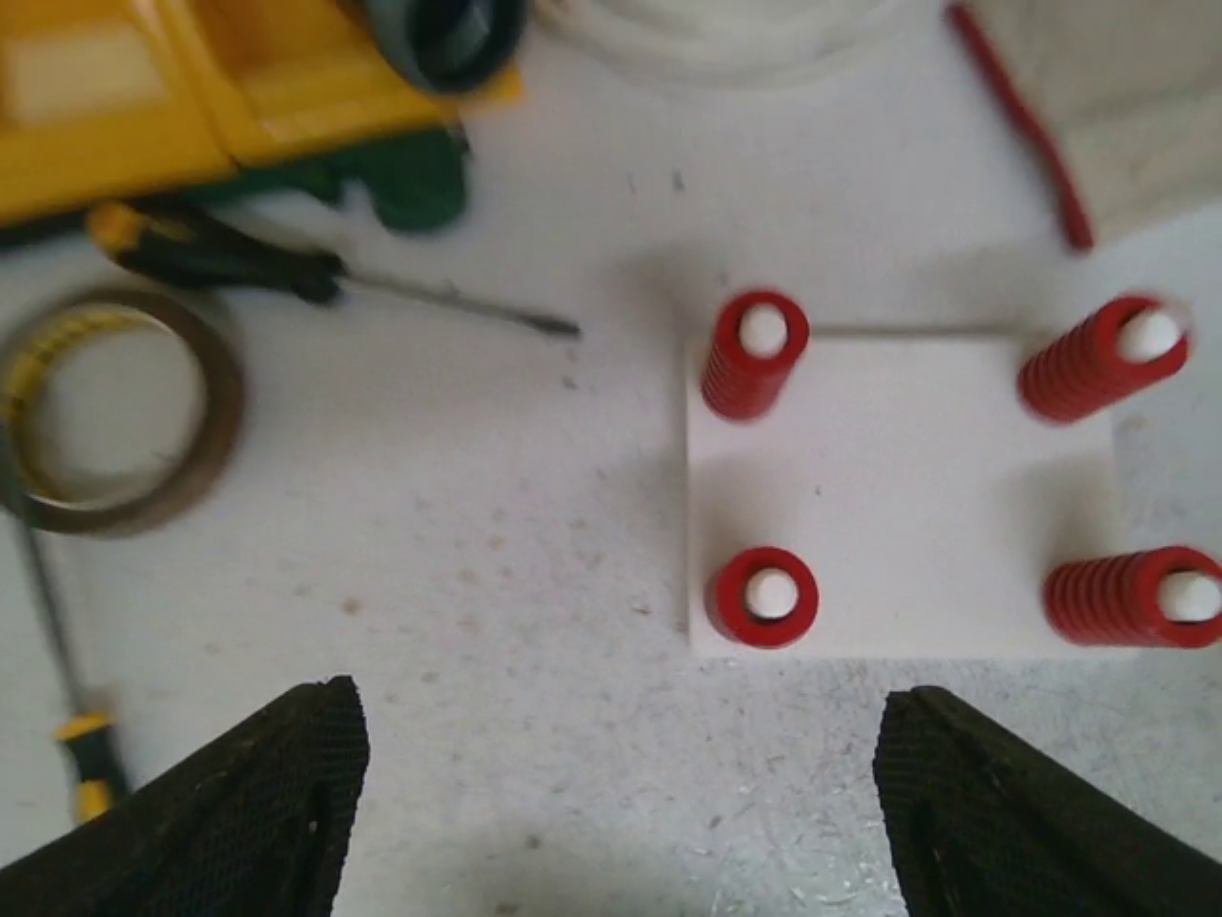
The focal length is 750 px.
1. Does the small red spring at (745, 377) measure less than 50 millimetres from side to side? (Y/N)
Y
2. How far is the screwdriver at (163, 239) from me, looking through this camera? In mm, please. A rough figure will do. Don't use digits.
two hundred eighty-eight millimetres
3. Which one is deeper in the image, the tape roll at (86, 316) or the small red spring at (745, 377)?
the tape roll
